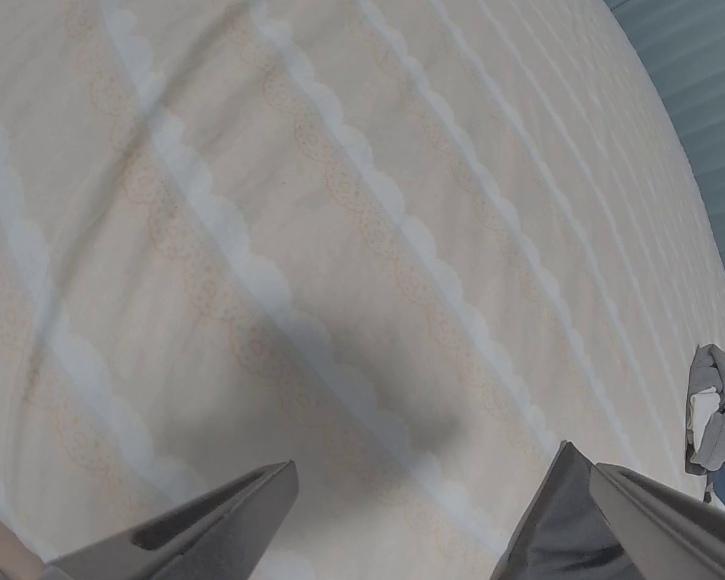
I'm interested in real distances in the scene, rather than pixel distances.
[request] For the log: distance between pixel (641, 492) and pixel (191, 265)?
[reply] Best guess: 162mm.
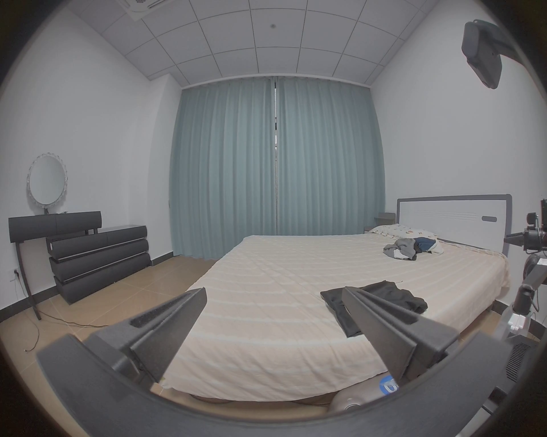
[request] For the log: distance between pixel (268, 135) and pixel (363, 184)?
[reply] Best guess: 1540mm.
